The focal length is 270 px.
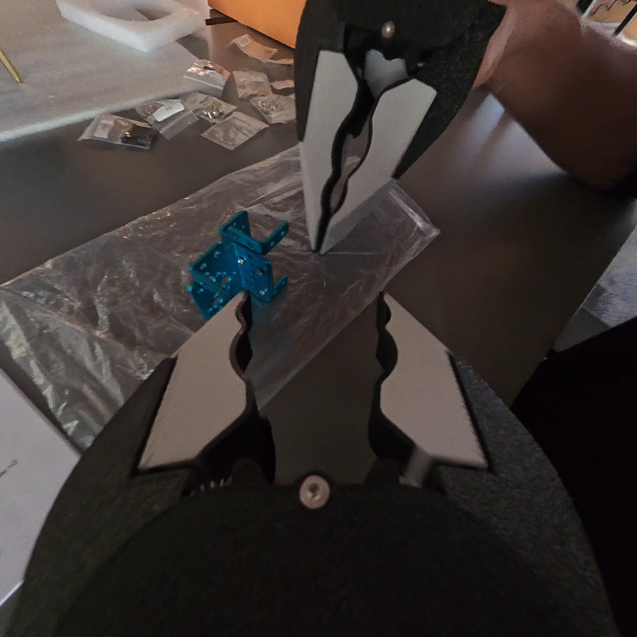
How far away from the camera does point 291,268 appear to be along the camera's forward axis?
209 mm

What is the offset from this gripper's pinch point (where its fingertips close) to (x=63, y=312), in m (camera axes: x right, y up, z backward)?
(-0.162, -0.011, -0.018)

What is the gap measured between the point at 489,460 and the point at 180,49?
496mm

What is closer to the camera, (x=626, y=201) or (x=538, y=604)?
(x=538, y=604)

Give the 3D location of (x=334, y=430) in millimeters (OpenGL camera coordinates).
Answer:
(9, -68, -161)

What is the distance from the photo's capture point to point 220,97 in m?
0.302

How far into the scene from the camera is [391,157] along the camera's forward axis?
0.145 meters

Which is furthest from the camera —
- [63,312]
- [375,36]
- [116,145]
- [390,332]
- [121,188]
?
[116,145]

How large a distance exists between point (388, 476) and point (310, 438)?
0.108m

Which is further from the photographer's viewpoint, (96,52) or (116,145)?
(96,52)

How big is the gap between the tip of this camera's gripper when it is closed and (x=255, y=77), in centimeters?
33.9

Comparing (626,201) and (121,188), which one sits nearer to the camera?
(121,188)

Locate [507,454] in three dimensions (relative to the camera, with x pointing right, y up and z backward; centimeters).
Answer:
(4.4, -3.2, -6.2)

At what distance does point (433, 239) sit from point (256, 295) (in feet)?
0.555

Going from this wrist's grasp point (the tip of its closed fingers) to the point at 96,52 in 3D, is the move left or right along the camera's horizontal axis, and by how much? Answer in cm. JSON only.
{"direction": "left", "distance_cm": 24.9}

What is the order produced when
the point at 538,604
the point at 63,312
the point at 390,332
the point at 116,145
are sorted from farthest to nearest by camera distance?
1. the point at 116,145
2. the point at 63,312
3. the point at 390,332
4. the point at 538,604

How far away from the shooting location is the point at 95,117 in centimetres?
25.9

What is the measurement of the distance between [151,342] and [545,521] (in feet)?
0.629

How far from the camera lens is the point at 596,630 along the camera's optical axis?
1.56 inches

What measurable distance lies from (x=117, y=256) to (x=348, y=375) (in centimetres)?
18.6

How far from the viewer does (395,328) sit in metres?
0.104

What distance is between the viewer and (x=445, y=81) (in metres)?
0.127

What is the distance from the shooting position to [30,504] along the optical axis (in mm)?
127

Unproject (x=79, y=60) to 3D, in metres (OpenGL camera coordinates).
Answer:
(-0.259, 0.280, -0.290)

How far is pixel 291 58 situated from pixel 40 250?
0.389 m

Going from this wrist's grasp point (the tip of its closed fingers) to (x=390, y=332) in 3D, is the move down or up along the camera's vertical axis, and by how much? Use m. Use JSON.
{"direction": "down", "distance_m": 0.020}

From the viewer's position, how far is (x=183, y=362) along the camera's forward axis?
87mm
